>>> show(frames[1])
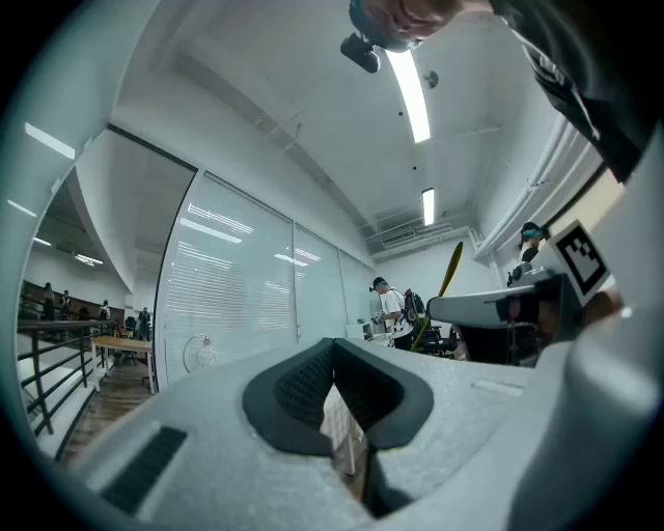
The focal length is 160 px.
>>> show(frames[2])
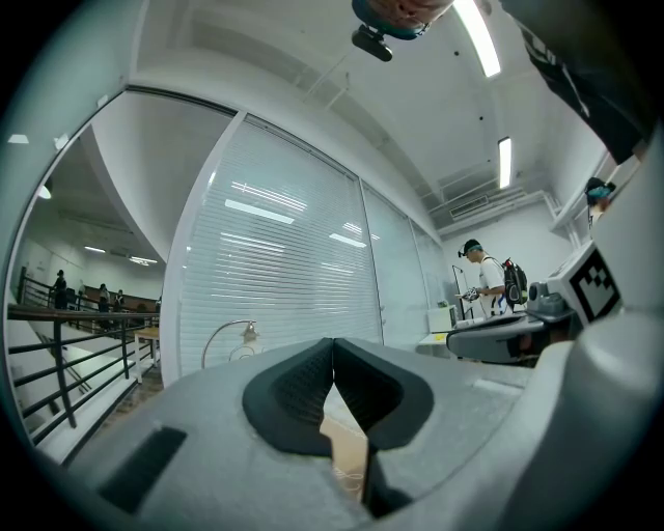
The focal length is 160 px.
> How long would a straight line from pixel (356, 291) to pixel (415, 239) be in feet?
~4.9 ft.
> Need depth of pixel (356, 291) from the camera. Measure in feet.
~3.0 ft.
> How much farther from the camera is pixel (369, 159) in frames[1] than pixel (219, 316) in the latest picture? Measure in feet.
5.5 ft.
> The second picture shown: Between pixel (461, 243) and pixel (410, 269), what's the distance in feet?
~8.9 ft.
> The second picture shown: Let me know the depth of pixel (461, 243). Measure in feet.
~10.0 ft.
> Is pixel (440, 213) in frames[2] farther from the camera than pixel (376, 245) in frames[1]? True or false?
False.
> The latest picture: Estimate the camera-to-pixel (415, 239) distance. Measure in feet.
~6.4 ft.
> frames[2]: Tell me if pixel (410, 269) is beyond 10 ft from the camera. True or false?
False.
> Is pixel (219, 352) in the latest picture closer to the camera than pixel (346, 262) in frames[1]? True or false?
True.
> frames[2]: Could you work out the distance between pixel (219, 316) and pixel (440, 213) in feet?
~14.0 ft.
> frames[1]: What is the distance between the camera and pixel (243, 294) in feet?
~3.5 ft.
